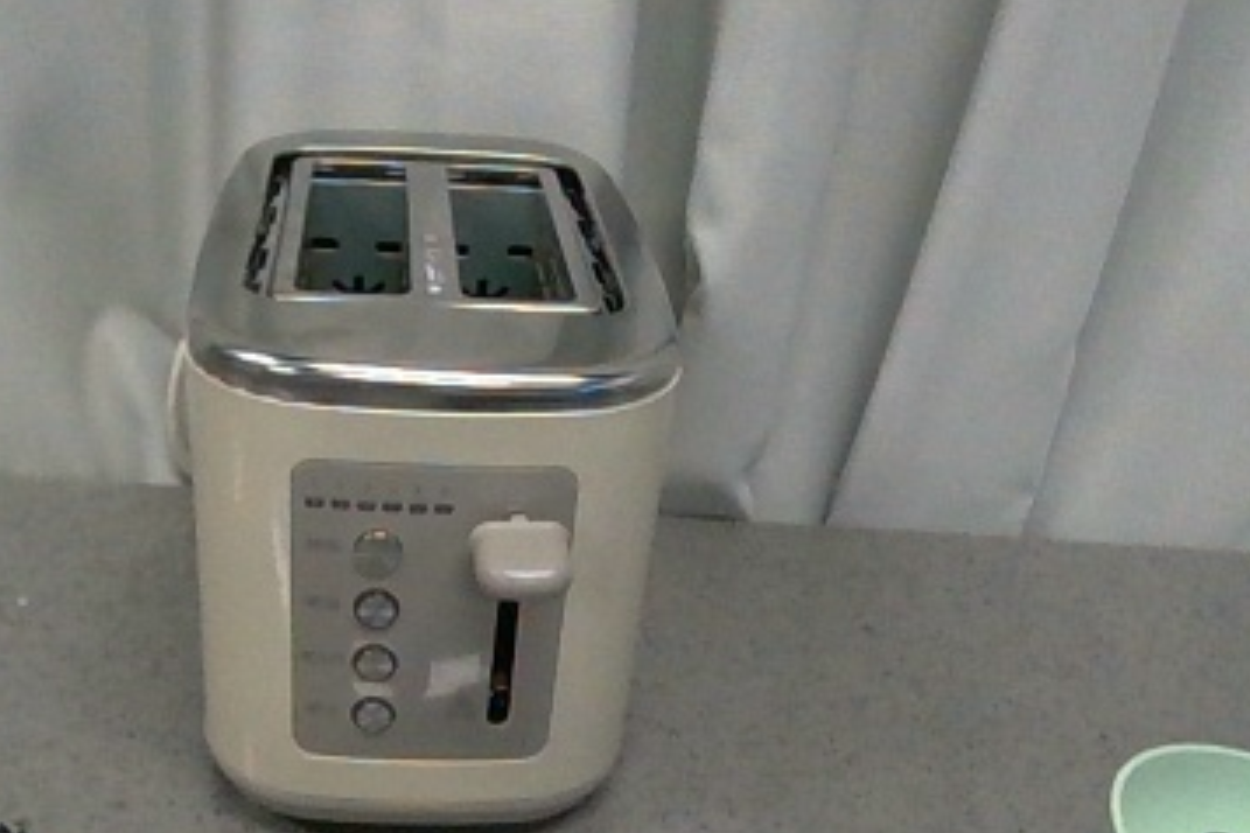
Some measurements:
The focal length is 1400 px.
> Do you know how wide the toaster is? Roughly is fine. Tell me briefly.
The real width of the toaster is roughly 142 millimetres.
